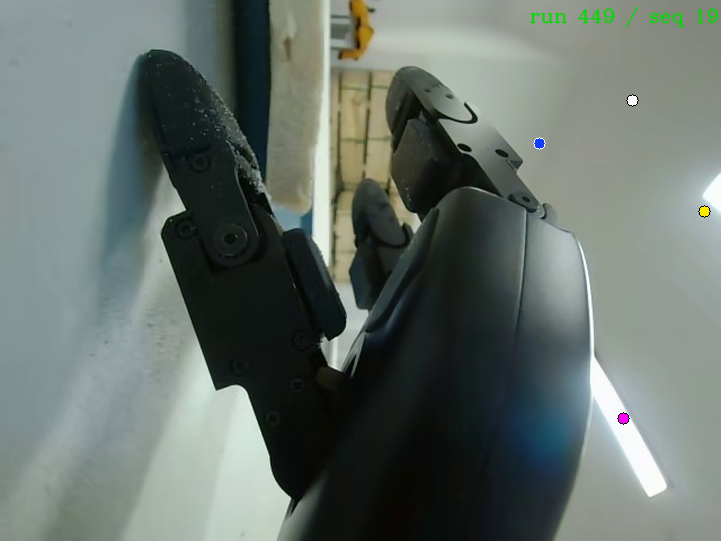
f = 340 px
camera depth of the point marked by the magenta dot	237 centimeters
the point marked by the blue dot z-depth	362 centimeters
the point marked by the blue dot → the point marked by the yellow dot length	192 centimeters
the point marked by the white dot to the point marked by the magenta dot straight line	239 centimeters
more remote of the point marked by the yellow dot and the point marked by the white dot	the point marked by the white dot
